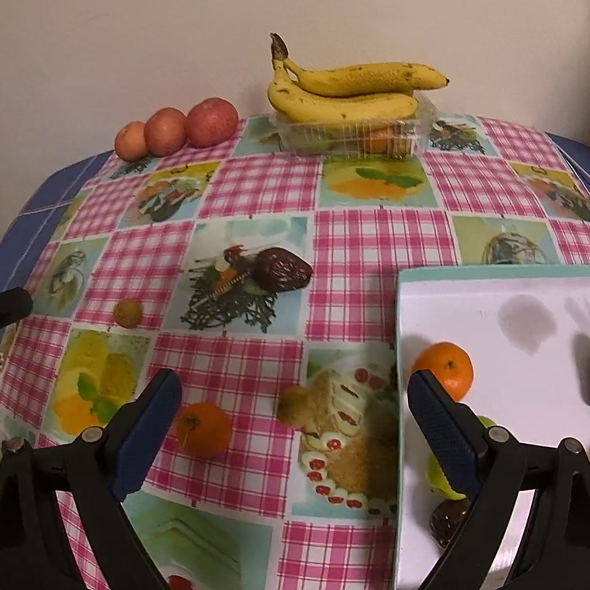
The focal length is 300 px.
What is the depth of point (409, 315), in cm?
20.1
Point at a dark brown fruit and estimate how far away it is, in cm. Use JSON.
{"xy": [278, 269], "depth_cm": 21.3}
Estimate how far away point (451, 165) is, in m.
0.285
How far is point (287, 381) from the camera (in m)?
0.193
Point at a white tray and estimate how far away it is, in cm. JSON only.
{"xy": [529, 325], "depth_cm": 17.5}
